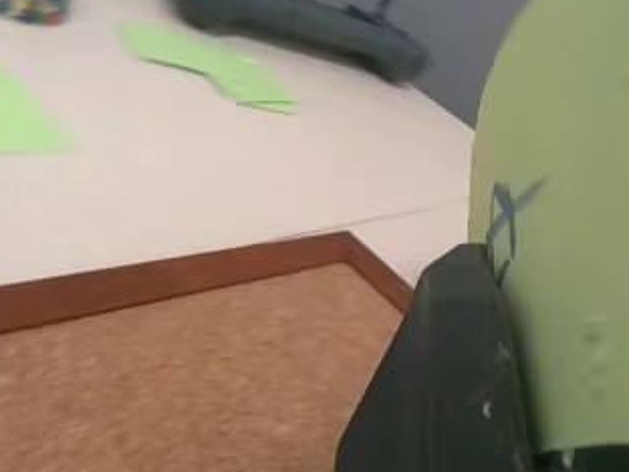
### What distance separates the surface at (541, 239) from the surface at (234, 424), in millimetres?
187 millimetres

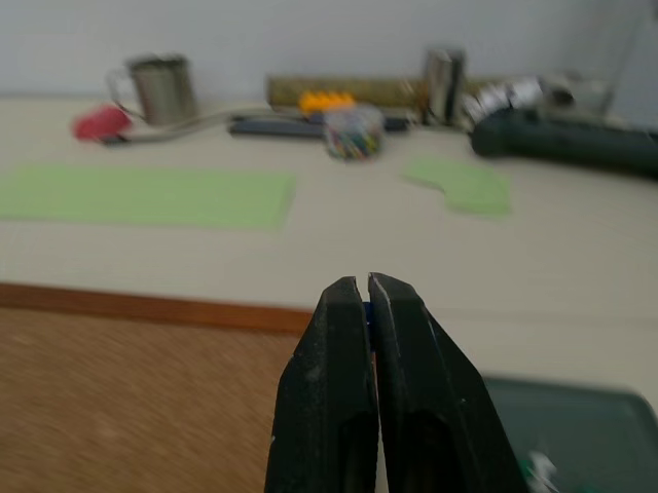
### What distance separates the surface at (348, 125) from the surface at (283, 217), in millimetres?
134 millimetres

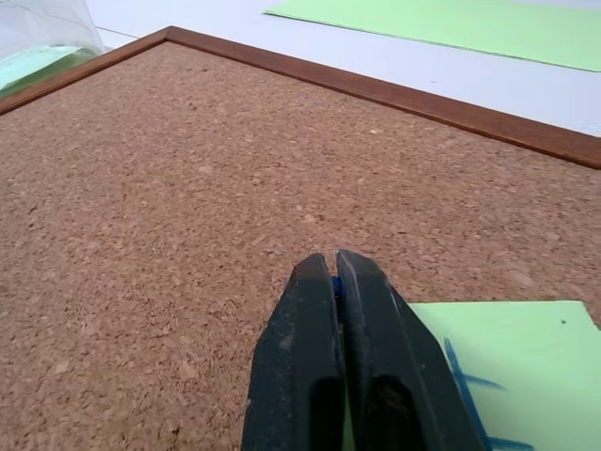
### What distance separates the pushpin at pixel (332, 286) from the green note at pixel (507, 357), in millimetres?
49 millimetres

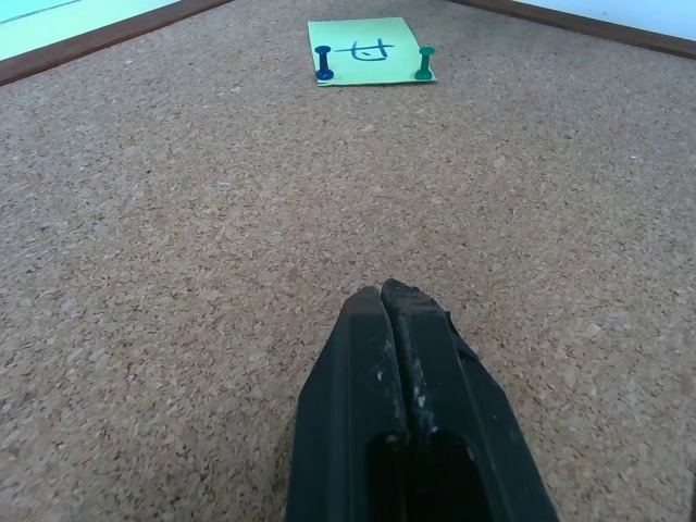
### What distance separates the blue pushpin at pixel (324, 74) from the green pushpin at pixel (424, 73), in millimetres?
44 millimetres

